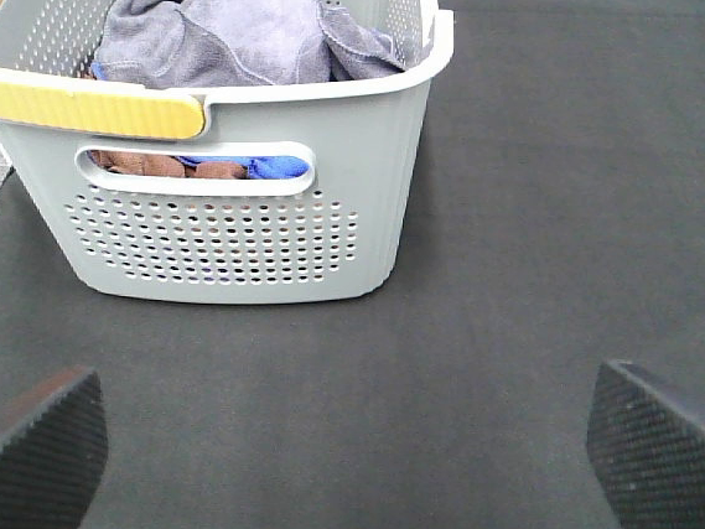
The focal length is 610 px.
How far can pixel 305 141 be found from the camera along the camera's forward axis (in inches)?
11.94

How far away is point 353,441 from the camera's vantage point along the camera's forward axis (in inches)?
14.74

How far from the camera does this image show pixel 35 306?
1.394 ft

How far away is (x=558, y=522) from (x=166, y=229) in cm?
27.8

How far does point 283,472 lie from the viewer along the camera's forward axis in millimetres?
362

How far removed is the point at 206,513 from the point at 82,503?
255 mm

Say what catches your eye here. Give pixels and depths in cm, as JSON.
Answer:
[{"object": "grey basket", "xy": [238, 239], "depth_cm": 36.4}, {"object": "brown cloth", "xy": [151, 166], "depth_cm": 42.9}, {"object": "towel", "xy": [238, 34], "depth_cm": 49.5}, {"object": "blue cloth", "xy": [278, 169], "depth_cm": 42.4}]

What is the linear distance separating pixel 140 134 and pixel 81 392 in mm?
200

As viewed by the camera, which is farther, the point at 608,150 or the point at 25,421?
the point at 608,150

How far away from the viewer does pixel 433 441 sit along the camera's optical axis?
1.234ft

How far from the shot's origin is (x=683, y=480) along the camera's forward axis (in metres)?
0.095

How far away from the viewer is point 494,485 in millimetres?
362

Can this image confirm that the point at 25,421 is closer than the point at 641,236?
Yes

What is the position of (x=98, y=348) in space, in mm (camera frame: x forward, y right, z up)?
(406, -168, -56)

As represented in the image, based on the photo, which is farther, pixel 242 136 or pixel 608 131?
pixel 608 131

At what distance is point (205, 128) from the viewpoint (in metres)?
0.285

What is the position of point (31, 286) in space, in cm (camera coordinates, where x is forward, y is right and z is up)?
(43.5, -22.7, -1.6)

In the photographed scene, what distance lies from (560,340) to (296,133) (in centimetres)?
24.2
